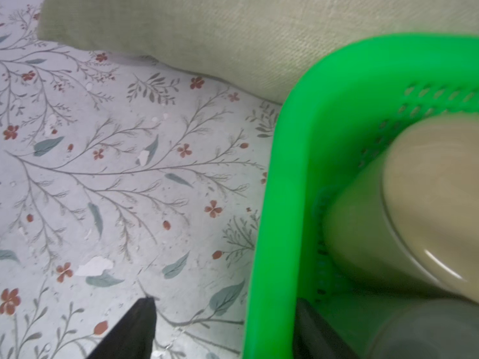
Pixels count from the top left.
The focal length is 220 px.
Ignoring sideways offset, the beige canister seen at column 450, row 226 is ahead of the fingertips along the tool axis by 0.005 metres.
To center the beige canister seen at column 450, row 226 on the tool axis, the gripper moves 0.086 metres right and 0.039 metres up.
